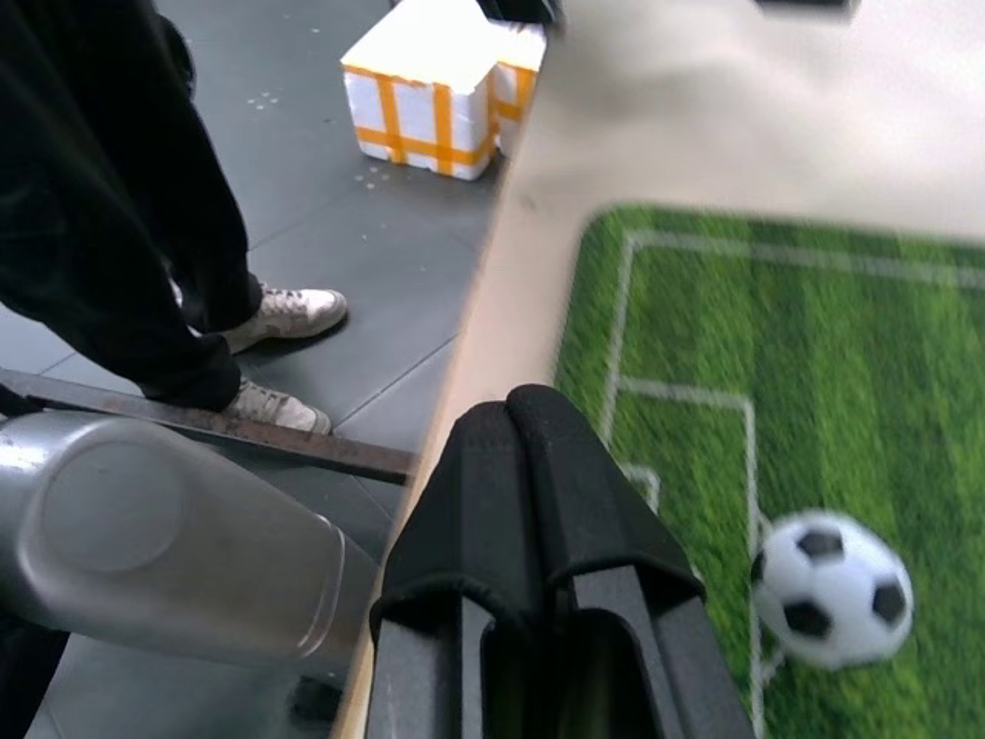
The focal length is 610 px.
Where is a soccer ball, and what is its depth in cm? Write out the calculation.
Position in the image: (831, 588)
Endpoints: (800, 658), (864, 529)
Size in the image = sqrt((864 - 800)**2 + (658 - 529)**2) = 144 px
Actual size ~ 2.5 cm
Depth = focal length * actual size / size in the image = 610 * 2.5 / 144 = 10.6 cm
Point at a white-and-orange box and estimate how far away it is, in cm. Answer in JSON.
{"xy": [439, 93], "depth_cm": 95.1}
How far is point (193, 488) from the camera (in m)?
0.29
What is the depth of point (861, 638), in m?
0.10
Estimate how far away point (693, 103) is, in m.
0.21
